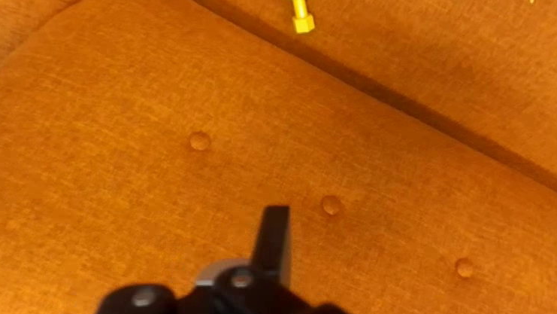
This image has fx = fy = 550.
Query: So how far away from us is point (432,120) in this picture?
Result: About 81.4 cm.
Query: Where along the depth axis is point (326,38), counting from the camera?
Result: About 79.5 cm.
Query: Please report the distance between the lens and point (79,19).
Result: About 72.2 cm.
